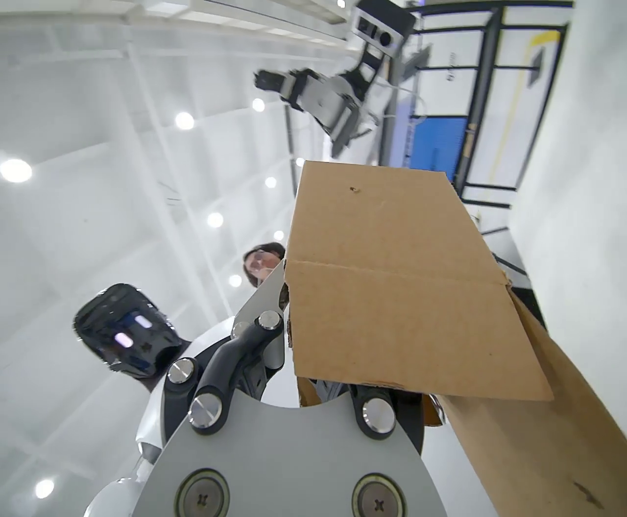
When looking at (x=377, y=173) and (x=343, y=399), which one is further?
(x=377, y=173)

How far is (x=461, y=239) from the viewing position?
0.09 m

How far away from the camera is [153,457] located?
0.34 meters

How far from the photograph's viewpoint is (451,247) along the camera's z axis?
0.09 metres

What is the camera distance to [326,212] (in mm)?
99

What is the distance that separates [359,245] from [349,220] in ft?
0.05

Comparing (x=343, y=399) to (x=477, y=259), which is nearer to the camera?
(x=343, y=399)

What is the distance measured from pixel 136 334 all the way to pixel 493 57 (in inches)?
61.90

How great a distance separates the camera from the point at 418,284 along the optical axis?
0.07 metres

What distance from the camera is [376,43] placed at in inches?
10.11

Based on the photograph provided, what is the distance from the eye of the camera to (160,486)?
0.05m

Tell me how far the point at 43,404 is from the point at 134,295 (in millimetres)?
3783

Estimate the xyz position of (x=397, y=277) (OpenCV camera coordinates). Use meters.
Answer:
(0.032, 0.009, 0.075)

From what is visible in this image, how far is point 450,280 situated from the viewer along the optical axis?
0.07 metres

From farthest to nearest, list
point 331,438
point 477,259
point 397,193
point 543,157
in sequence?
point 543,157
point 397,193
point 477,259
point 331,438

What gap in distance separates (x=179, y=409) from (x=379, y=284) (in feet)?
0.21

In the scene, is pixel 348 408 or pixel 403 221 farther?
pixel 403 221

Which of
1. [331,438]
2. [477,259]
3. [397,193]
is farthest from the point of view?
[397,193]

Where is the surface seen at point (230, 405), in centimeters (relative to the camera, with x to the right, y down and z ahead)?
(-1.8, 4.0, 6.1)

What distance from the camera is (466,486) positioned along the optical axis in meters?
0.28

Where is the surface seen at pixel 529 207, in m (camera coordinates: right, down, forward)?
(0.437, -0.082, 0.410)

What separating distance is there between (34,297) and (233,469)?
12.327 ft
